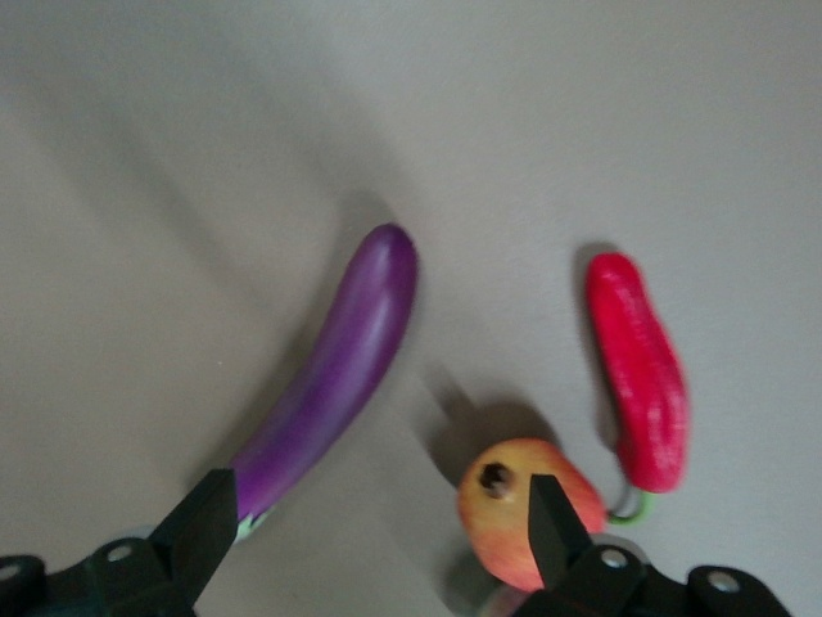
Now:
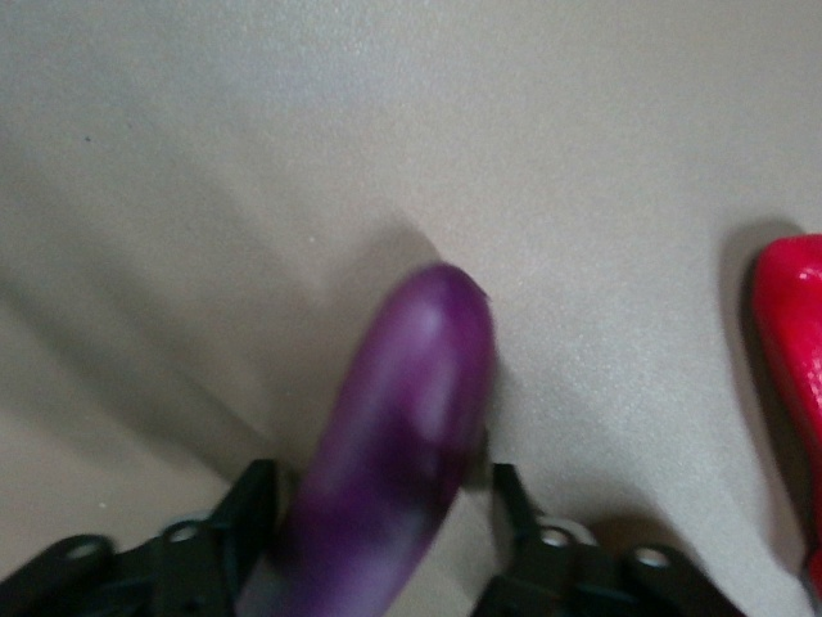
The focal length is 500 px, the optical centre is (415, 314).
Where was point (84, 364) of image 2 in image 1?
[216, 282]
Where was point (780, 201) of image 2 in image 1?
[606, 229]
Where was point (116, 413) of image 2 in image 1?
[230, 311]
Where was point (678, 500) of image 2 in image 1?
[543, 397]
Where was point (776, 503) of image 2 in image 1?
[601, 405]
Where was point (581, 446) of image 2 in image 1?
[486, 358]
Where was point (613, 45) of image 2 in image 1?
[515, 138]
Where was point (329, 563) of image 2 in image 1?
[339, 394]
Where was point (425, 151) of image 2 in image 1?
[409, 185]
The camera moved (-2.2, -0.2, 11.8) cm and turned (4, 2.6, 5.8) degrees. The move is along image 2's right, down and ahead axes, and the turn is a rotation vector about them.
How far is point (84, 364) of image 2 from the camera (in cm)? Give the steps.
In image 1: (216, 282)
Lens distortion: small
With the camera's turn undone = (216, 282) rotated by (-4, -2.6, -5.8) degrees = (189, 338)
Shift in x = 189 − 84 = 105 px
Pixels from centre = 189 − 415 = -226 px
Depth = (focal length × move right − pixels from centre × move ahead) / shift = (500 × (-2.2) − (-226) × 11.8) / 105 = (-1100 − (-2666.8)) / 105 = 1566.8 / 105 = 14.9 cm
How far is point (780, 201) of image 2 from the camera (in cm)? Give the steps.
In image 1: (606, 229)
Lens distortion: small
With the camera's turn undone = (606, 229) rotated by (-4, -2.6, -5.8) degrees = (571, 248)
Shift in x = 571 − 780 = -209 px
Pixels from centre = 571 − 415 = 156 px
Depth = (focal length × move right − pixels from centre × move ahead) / shift = (500 × (-2.2) − 156 × 11.8) / (-209) = (-1100 − 1840.8) / (-209) = -2940.8 / (-209) = 14.1 cm
